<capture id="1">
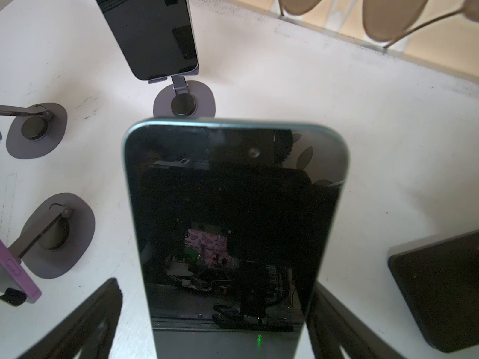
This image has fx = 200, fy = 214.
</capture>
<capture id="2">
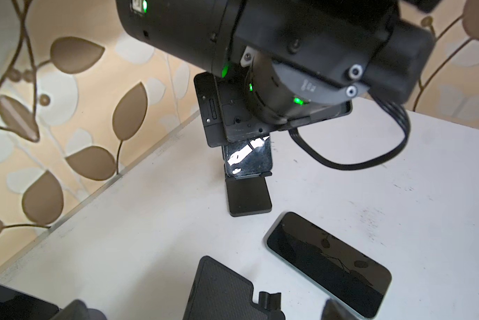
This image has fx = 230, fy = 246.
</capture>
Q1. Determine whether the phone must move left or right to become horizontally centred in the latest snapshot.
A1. Left.

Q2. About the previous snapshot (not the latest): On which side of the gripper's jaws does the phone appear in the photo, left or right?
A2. Left.

